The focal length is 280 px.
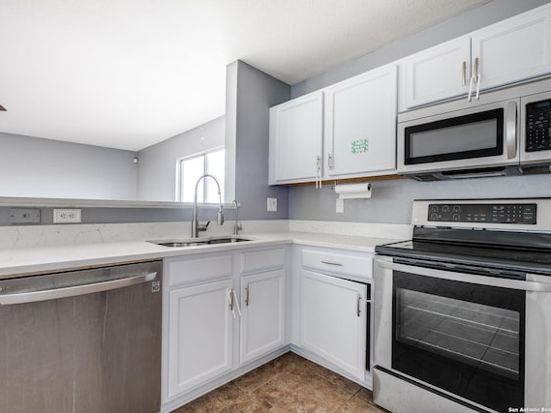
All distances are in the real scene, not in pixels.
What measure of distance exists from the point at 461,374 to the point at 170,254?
1.49m

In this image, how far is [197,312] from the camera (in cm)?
158

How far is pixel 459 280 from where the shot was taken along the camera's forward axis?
1.28 metres

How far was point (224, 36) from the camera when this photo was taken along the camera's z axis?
2.16m

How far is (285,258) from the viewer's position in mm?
2055

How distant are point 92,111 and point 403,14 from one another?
4.18 meters

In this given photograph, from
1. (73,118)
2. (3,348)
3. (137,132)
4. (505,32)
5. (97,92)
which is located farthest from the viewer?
(137,132)

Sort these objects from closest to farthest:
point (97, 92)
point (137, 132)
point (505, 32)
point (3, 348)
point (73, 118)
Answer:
point (3, 348) → point (505, 32) → point (97, 92) → point (73, 118) → point (137, 132)

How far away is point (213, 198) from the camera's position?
4684 millimetres

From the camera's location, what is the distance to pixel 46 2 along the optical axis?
187 centimetres

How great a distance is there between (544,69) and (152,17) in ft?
7.64

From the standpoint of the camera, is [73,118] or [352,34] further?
[73,118]

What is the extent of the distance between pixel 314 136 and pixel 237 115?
2.30ft

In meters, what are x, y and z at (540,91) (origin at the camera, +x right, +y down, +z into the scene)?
(1.23, -0.53, 1.28)

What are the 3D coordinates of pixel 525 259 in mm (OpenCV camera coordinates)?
(1071, 228, 1194)

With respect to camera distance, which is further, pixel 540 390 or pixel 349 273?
pixel 349 273

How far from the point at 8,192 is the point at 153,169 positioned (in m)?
2.50

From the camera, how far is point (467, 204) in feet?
5.57

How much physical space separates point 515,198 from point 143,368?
2.16 metres

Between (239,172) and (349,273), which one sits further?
(239,172)

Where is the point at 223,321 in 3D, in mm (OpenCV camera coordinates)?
(-310, 686, 1698)

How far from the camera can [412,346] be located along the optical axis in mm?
1437

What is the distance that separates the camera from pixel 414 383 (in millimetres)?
1417
